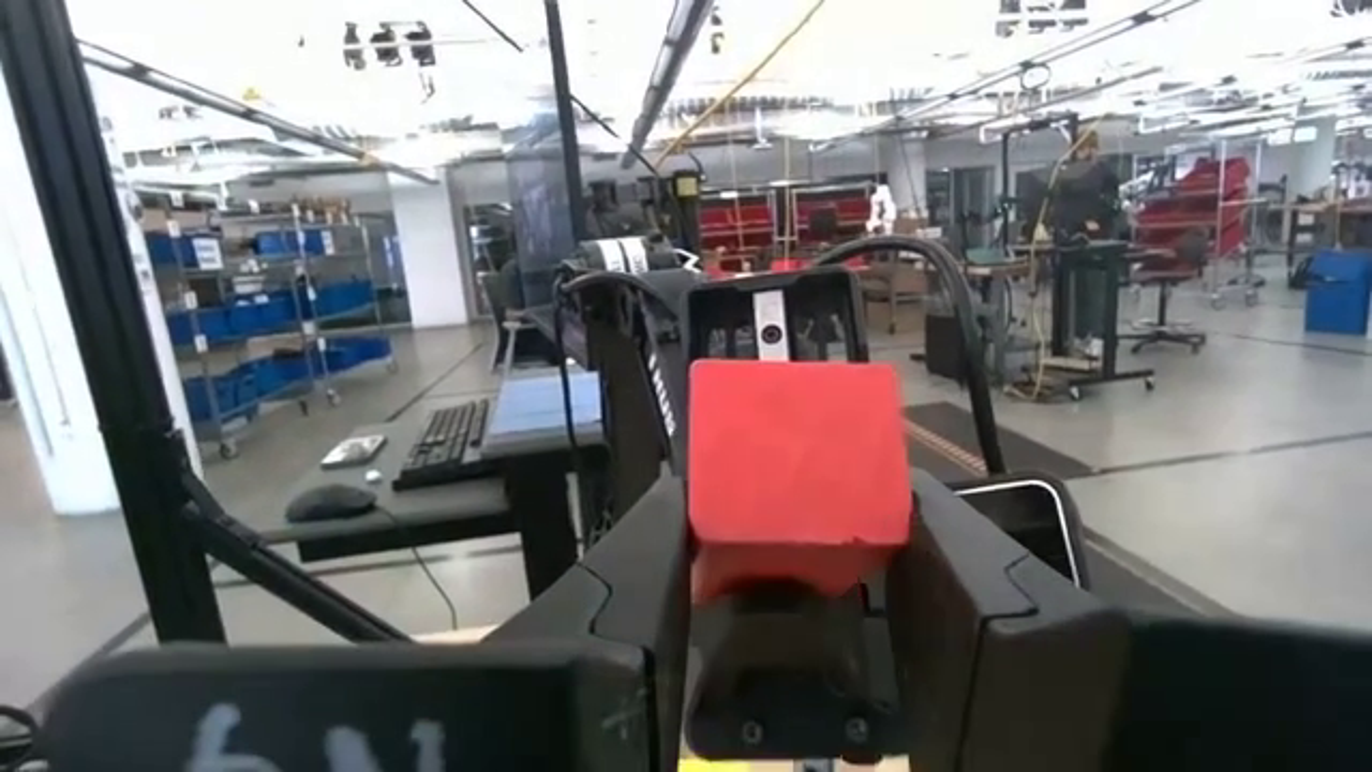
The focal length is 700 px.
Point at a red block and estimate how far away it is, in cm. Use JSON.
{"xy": [798, 485], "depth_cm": 9.2}
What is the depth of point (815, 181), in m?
5.23
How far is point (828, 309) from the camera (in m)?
0.22
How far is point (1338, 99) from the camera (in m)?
5.26
